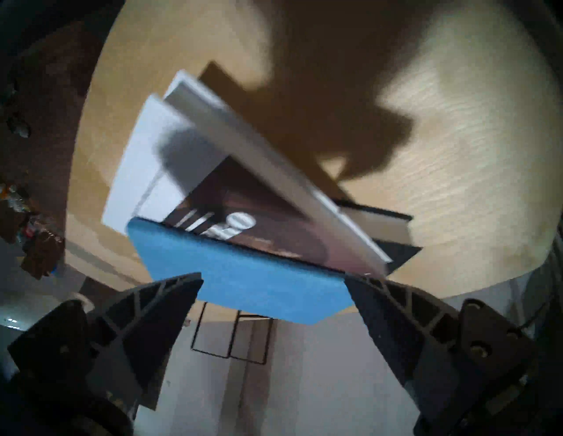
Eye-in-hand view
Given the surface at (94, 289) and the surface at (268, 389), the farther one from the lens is the surface at (94, 289).
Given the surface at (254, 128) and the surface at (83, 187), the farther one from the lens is the surface at (83, 187).
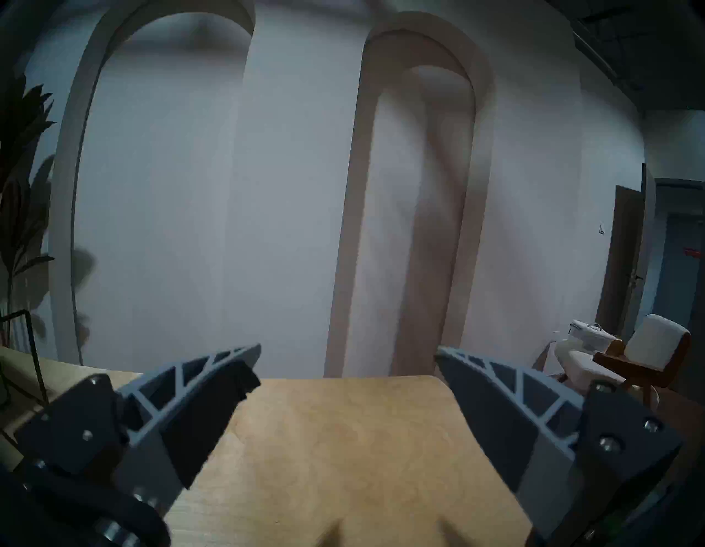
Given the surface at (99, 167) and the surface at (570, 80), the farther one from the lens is the surface at (570, 80).
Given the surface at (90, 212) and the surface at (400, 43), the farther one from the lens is the surface at (400, 43).
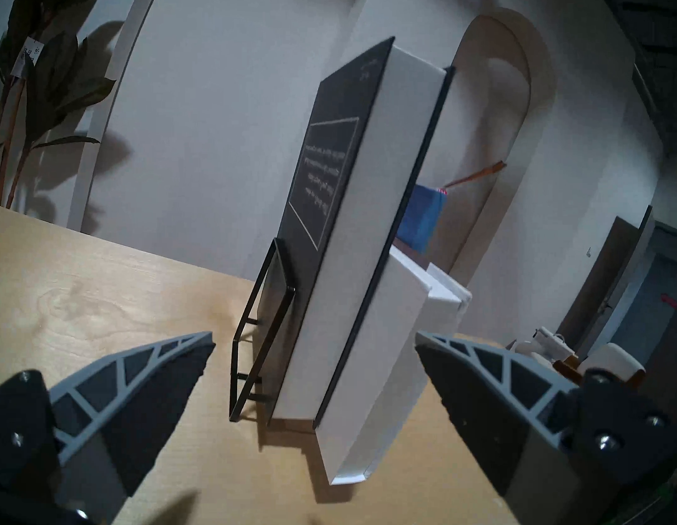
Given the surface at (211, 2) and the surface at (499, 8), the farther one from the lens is the surface at (499, 8).
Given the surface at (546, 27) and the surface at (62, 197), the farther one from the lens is the surface at (546, 27).
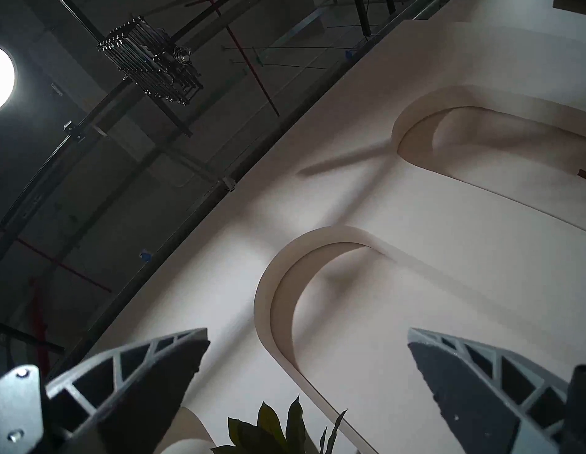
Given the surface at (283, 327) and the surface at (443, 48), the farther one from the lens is the surface at (443, 48).
